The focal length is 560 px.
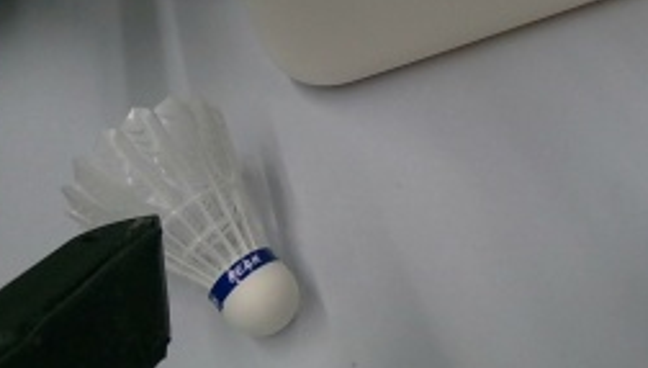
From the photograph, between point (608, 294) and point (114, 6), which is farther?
point (114, 6)

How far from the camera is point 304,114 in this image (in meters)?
0.256

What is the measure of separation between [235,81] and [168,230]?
117mm

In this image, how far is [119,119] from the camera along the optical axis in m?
0.280

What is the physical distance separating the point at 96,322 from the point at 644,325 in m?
0.162

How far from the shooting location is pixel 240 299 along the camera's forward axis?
177 millimetres

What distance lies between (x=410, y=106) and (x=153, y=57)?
14.4cm

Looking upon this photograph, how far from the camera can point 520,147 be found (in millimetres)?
219

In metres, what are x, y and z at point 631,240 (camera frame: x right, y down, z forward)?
(0.107, 0.020, 0.185)

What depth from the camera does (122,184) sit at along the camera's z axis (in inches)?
7.22

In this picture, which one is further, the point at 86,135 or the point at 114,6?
the point at 114,6

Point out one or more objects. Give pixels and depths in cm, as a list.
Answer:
- shuttlecock (186, 204): 18.3 cm

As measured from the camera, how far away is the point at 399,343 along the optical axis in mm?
182

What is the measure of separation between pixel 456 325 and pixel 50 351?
0.461ft

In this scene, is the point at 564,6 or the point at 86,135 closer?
the point at 564,6

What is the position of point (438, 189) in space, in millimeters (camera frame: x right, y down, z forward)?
(45, 2, 216)

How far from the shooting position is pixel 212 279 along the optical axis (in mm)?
183

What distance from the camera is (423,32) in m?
0.237
